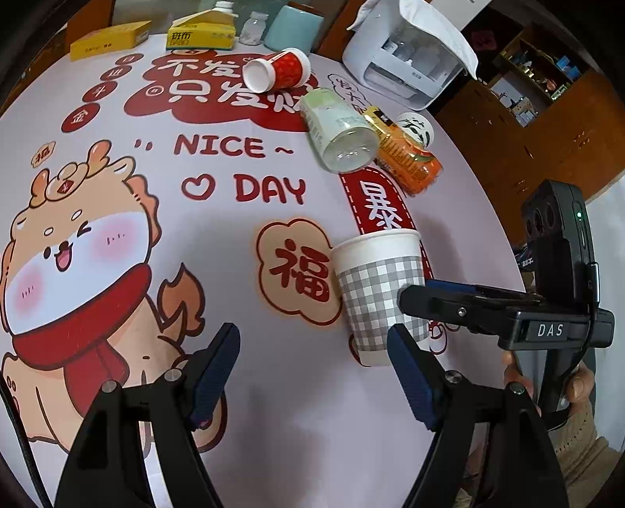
pixel column 170, row 278 or pixel column 214, row 451 in front: pixel column 214, row 451
pixel column 382, row 151 or pixel column 319, row 411 in front: pixel column 319, row 411
pixel column 269, row 226 or pixel column 356, row 246 in front: pixel column 356, row 246
camera-to-pixel column 487, row 382 distance: 24 cm
3D dist pixel column 214, row 451 to pixel column 319, row 411: 8 cm
